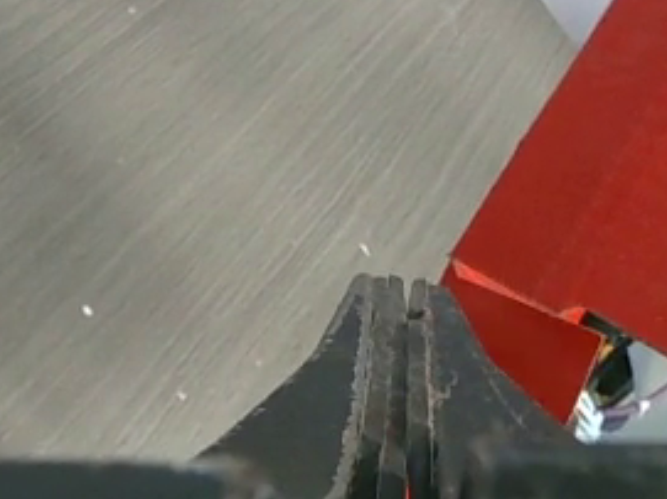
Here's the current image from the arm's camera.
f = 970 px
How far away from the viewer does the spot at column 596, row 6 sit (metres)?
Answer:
about 0.854 m
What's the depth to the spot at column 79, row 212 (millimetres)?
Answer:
about 479 mm
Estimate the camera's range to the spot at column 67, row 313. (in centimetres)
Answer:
about 46.1 cm
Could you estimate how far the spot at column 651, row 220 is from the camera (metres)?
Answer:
about 0.134 m
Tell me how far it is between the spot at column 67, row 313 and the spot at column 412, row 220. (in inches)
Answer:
about 9.7 in
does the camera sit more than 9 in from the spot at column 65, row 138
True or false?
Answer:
true
